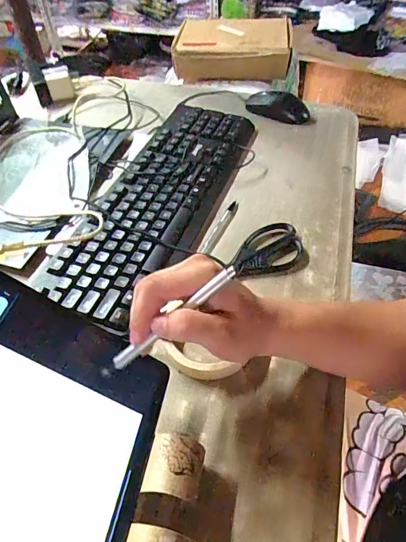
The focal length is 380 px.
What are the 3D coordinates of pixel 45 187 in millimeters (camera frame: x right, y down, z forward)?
(-224, -119, 545)

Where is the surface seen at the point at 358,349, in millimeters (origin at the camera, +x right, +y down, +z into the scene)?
(129, 65, 319)

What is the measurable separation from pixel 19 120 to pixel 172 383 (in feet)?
1.909

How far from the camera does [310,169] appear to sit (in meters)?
0.590

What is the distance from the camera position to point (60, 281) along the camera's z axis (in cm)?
41.7

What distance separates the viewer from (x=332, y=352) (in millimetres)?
319

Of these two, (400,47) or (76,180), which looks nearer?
(76,180)

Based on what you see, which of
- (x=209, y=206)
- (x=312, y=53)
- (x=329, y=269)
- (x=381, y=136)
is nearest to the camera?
(x=329, y=269)

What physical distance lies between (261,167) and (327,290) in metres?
0.244

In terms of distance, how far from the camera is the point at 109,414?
27.9 cm

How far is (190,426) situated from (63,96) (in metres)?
0.686

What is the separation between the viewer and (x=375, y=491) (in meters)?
0.447

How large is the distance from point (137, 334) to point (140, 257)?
7.25 inches

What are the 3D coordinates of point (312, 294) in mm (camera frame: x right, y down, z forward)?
(118, 26, 415)

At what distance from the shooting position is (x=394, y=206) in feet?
5.738

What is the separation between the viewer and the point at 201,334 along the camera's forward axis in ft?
0.812

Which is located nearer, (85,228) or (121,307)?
(121,307)

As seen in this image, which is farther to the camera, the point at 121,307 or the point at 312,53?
the point at 312,53

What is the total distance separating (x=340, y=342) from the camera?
316mm

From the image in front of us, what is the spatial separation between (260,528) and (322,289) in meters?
0.238

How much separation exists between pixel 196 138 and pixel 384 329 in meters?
0.410

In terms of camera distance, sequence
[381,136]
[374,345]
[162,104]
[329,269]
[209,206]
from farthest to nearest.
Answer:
[381,136]
[162,104]
[209,206]
[329,269]
[374,345]

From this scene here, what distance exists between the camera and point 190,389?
13.95 inches
